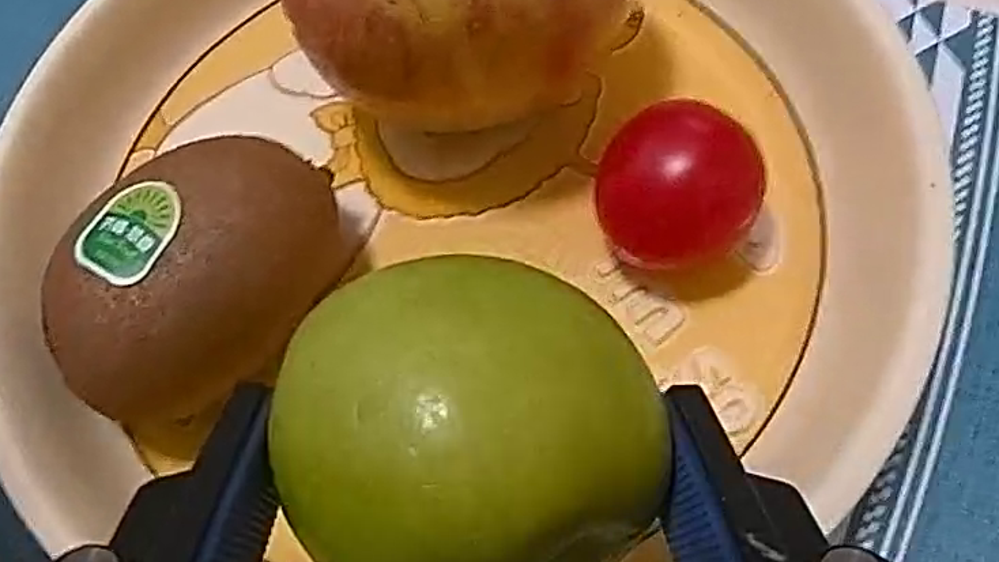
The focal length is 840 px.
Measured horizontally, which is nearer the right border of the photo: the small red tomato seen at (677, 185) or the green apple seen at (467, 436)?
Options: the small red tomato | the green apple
the small red tomato
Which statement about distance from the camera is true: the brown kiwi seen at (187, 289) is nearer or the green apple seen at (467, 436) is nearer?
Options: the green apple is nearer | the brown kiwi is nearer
the green apple is nearer
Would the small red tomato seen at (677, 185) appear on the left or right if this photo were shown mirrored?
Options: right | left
left
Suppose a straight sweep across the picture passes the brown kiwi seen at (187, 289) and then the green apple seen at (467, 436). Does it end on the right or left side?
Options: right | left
right
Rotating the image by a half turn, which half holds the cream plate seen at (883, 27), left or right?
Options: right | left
left
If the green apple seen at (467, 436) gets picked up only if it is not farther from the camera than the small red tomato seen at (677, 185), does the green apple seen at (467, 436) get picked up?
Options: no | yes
yes
